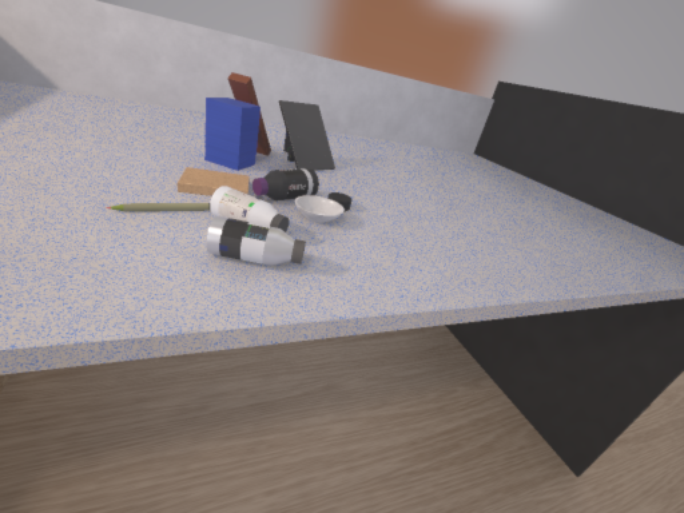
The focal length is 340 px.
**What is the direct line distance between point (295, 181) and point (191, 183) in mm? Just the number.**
173

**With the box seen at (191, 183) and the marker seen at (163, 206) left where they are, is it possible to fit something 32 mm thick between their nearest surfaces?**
Yes.

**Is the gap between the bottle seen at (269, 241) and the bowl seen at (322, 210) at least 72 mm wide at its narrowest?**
Yes.

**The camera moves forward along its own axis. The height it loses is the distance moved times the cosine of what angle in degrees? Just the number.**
62

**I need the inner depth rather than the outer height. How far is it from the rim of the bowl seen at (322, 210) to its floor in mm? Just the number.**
19

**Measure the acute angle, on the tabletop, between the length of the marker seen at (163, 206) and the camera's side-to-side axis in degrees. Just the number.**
30

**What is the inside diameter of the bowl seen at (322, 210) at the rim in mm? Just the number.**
78

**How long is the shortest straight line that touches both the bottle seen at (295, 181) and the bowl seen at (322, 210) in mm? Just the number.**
21

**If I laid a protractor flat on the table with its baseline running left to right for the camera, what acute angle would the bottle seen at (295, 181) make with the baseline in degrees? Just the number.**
44

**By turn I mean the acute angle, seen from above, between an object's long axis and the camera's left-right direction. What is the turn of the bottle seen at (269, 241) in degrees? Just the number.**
2

